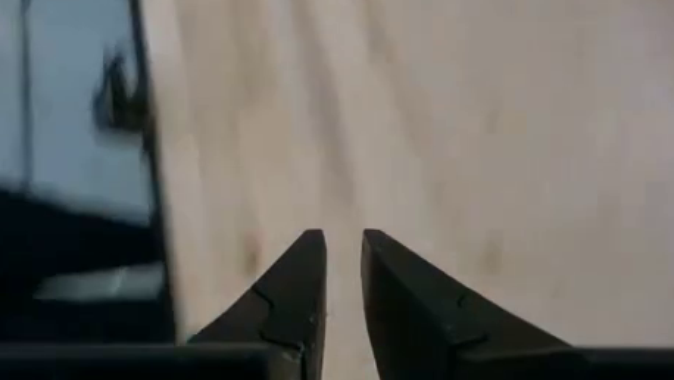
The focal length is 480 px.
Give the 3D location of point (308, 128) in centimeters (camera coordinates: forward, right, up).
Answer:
(36.0, -2.3, 4.7)

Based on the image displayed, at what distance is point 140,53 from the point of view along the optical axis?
0.464m

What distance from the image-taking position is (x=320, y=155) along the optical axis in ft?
1.156

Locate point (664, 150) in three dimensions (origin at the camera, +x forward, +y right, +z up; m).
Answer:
(0.258, 0.167, 0.020)

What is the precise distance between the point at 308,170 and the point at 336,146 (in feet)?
0.093

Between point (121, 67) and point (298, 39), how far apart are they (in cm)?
19.6

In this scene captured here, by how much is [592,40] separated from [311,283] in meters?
0.269

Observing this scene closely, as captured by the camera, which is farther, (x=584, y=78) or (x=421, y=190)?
(x=421, y=190)

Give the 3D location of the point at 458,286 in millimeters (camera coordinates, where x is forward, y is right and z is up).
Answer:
(78, 19, -15)

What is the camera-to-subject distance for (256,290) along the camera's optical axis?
74 mm

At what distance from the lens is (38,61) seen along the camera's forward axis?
207.6 cm

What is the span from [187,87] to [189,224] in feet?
0.416

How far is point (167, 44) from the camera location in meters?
0.446

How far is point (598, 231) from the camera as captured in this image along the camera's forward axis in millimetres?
268

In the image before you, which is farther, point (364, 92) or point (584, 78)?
point (364, 92)

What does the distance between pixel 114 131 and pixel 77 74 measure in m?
1.816

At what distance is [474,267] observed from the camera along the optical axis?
29.5 cm

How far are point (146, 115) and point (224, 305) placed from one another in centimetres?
19.2

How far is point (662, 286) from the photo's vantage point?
253 mm

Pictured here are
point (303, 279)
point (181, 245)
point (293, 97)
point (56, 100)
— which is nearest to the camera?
point (303, 279)

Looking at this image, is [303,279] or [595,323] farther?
[595,323]

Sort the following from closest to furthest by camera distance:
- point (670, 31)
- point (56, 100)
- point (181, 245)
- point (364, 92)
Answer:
point (670, 31), point (364, 92), point (181, 245), point (56, 100)

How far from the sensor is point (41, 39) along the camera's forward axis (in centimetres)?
207.2
